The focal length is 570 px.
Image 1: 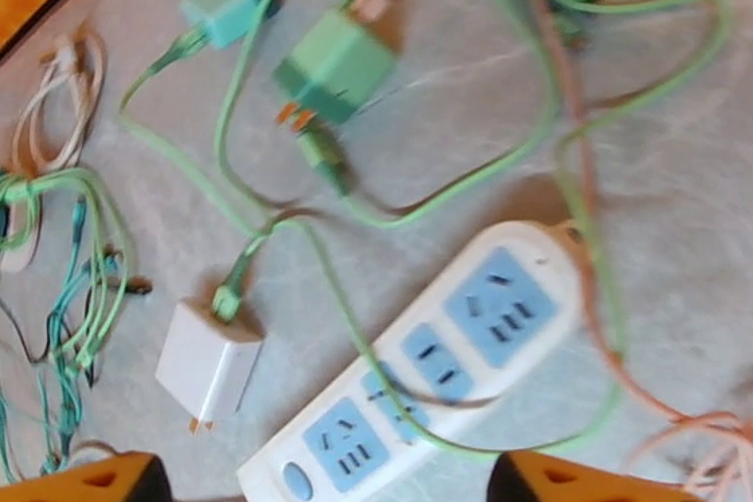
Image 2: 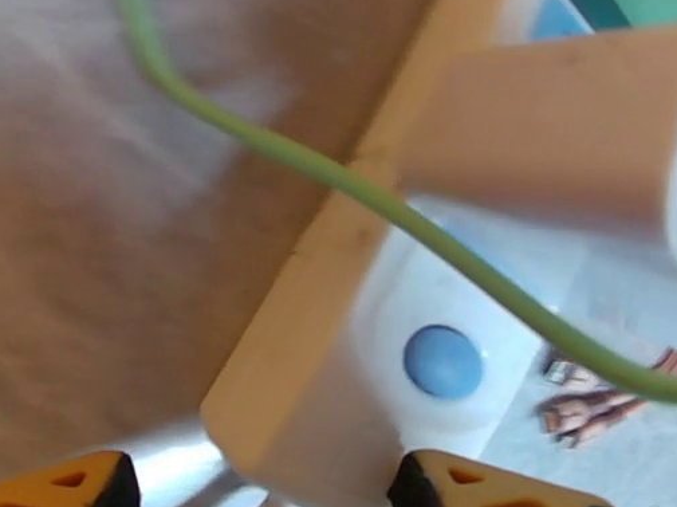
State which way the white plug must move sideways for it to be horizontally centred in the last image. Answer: left
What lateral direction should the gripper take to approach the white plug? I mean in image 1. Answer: left
